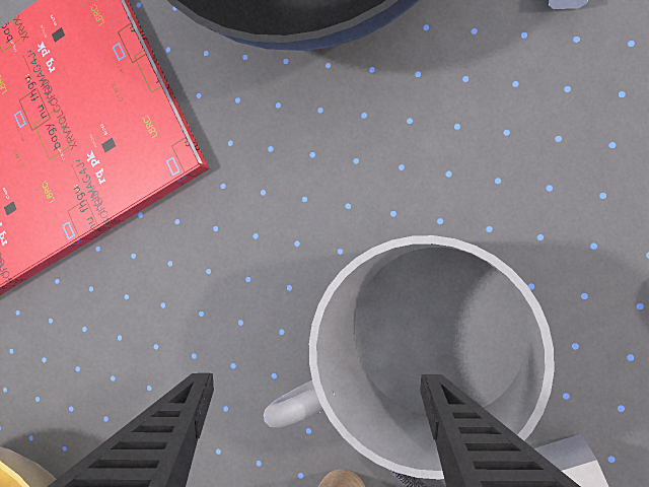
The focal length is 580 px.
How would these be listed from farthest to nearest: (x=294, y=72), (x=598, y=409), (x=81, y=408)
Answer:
(x=81, y=408) → (x=294, y=72) → (x=598, y=409)

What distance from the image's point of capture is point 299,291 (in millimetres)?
303

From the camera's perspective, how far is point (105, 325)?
0.331 m

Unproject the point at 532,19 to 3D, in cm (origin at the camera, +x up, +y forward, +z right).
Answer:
(10.7, 27.6, 10.0)

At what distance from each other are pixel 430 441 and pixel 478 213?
4.30 inches

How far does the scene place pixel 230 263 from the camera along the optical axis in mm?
313

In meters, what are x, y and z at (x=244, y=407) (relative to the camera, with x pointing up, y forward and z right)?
(-0.087, 0.309, -0.043)

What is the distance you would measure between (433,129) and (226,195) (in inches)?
4.52

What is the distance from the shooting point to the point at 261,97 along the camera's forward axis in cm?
31.1

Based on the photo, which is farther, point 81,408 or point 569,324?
point 81,408

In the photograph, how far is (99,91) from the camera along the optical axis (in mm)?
322

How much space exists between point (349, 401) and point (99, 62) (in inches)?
9.04

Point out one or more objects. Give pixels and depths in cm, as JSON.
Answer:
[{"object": "book", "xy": [81, 131], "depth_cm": 32.4}, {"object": "mug", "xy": [417, 337], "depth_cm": 28.3}]

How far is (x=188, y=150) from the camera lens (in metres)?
0.307

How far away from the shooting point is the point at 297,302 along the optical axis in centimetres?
30.3

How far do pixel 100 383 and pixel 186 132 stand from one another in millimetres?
151

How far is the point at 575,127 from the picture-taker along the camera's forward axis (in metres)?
0.271
